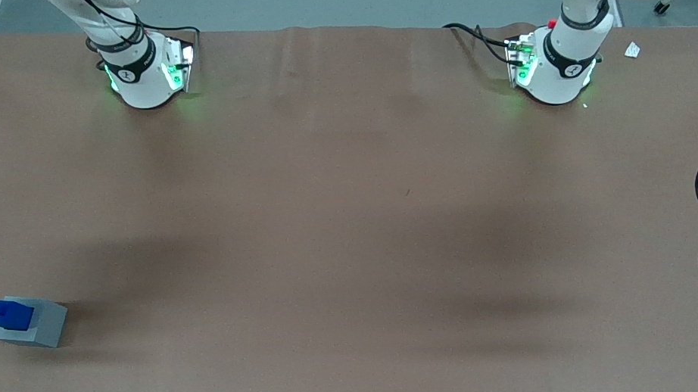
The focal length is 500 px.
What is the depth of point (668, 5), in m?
2.418
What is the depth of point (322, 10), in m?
2.451
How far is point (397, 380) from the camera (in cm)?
104.1
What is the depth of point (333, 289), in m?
1.111
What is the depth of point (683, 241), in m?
1.137
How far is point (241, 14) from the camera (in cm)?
247.9
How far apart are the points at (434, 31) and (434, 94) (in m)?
0.209
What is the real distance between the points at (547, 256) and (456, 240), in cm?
20.6
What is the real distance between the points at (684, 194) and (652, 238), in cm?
15.5
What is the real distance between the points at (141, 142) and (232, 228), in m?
0.343
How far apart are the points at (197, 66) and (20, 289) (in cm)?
70.8
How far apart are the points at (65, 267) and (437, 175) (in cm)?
89.6
